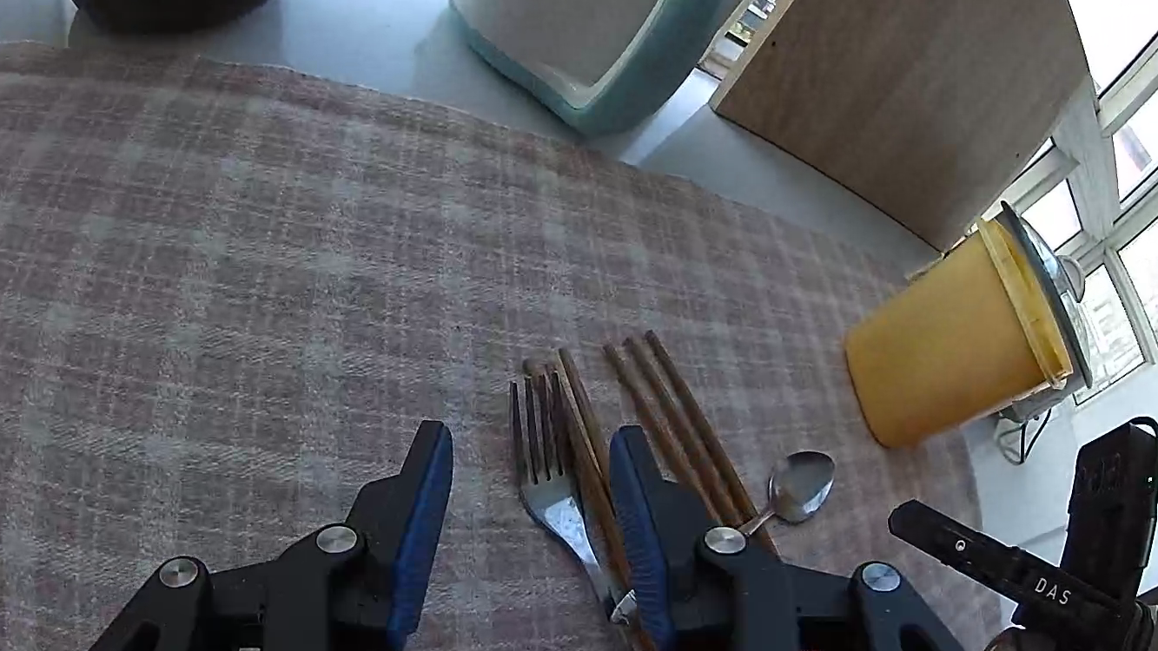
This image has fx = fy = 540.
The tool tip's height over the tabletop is 0.050 meters.
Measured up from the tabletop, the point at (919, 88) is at 0.144 meters.
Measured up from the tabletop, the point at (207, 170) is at 0.000 meters.
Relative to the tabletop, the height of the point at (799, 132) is 0.024 meters.
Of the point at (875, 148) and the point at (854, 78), the point at (854, 78) is higher.
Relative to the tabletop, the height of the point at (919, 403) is 0.043 meters.
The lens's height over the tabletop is 0.165 meters.
